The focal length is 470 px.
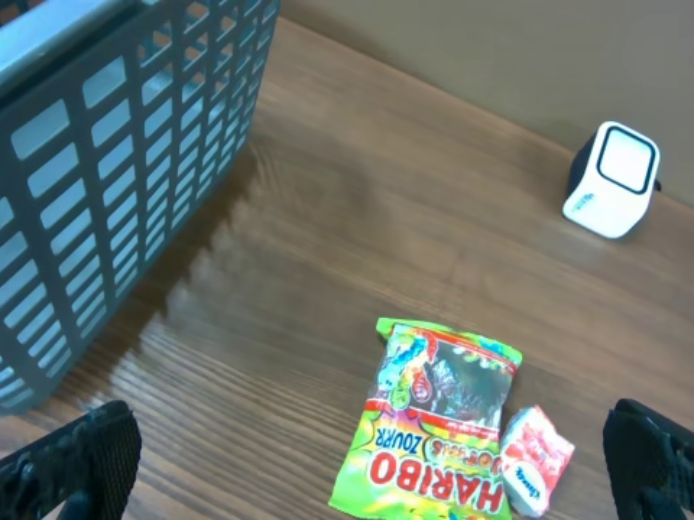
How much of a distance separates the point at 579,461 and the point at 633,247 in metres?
0.319

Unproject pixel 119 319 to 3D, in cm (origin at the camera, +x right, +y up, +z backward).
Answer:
(-18.4, -4.9, -39.0)

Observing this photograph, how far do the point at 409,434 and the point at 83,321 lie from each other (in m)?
0.244

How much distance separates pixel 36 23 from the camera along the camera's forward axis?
15.7 cm

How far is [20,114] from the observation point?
0.164 metres

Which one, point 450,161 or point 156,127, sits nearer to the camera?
point 156,127

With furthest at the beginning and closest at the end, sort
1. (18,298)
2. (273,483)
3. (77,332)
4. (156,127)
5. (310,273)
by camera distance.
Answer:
(310,273) > (273,483) > (77,332) > (156,127) > (18,298)

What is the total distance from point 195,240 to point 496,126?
45.7cm

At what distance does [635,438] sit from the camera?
82 millimetres

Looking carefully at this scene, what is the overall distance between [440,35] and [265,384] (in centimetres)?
51.3

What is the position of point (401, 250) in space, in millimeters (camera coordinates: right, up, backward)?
(58, 10, -500)

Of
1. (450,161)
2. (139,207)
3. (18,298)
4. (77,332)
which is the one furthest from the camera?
(450,161)

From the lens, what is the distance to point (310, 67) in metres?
0.641

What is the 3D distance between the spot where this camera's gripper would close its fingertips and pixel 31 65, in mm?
154

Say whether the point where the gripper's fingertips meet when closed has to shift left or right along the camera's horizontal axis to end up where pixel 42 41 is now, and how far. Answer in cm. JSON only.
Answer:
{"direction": "left", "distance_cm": 10.2}

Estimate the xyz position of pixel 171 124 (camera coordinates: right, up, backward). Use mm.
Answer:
(-103, 80, -283)

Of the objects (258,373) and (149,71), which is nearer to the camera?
(149,71)

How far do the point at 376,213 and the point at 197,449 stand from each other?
11.58 inches

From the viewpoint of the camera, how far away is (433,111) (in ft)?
2.133

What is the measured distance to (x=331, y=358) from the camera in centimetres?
41.3

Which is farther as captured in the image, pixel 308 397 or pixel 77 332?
pixel 308 397

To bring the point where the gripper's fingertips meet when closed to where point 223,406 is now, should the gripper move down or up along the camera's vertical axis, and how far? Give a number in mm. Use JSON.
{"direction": "down", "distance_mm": 80}

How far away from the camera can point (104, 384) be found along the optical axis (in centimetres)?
36.0

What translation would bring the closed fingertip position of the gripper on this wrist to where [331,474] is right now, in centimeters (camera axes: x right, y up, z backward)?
(-1.6, -13.1, -26.6)

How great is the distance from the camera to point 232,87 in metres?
0.350

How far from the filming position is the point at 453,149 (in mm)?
616

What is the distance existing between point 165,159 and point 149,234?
0.072 m
